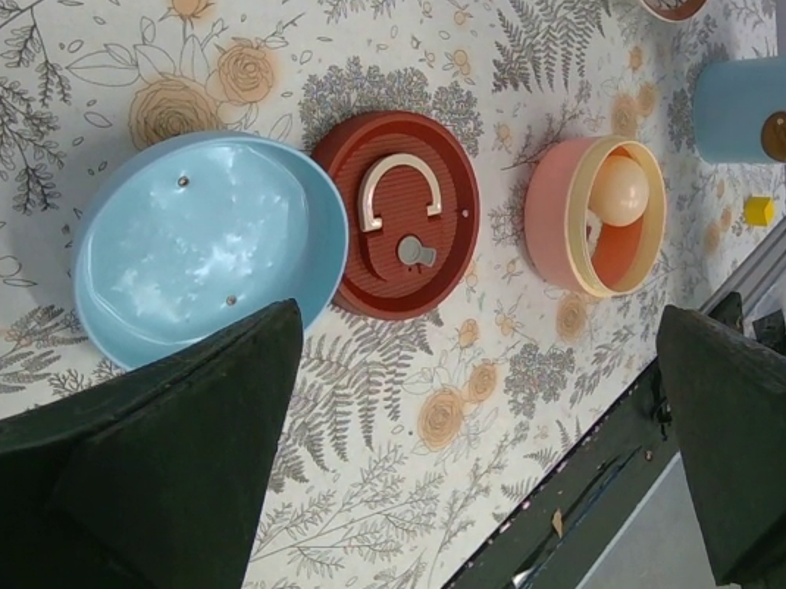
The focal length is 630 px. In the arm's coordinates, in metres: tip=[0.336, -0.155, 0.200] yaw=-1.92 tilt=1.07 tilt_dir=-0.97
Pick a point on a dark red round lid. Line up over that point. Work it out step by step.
Dark red round lid: pixel (393, 159)
Going straight down, the gripper lands at: (181, 264)
Gap right in the picture ≈ 0.109 m
Gap up in the picture ≈ 0.049 m
Picture right, in the arm's axes = (cos(yaw), sin(yaw)) = (cos(-1.92), sin(-1.92)) = (-0.342, -0.940)
Picture up, in the arm's axes = (-sin(yaw), cos(yaw)) = (0.940, -0.342)
Move = gap right · picture right + gap up · picture up = 0.109 · (-0.342, -0.940) + 0.049 · (0.940, -0.342) = (0.009, -0.119) m
Target = tip + move = (0.336, -0.155) + (0.009, -0.119) = (0.345, -0.274) m
Length of the move = √(0.009² + (-0.119)²) = 0.119 m
Already lined up (within 0.02 m)? 0.119 ≥ 0.02, so no
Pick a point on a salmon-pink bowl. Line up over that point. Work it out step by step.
Salmon-pink bowl: pixel (561, 243)
Going straight down, the gripper lands at: (181, 264)
Gap right in the picture ≈ 0.232 m
Gap up in the picture ≈ -0.002 m
Picture right, in the arm's axes = (cos(yaw), sin(yaw)) = (cos(-1.92), sin(-1.92)) = (-0.342, -0.940)
Picture up, in the arm's axes = (-sin(yaw), cos(yaw)) = (0.940, -0.342)
Move = gap right · picture right + gap up · picture up = 0.232 · (-0.342, -0.940) + (-0.002) · (0.940, -0.342) = (-0.081, -0.217) m
Target = tip + move = (0.336, -0.155) + (-0.081, -0.217) = (0.255, -0.372) m
Length of the move = √((-0.081)² + (-0.217)²) = 0.232 m
Already lined up (within 0.02 m)? 0.232 ≥ 0.02, so no
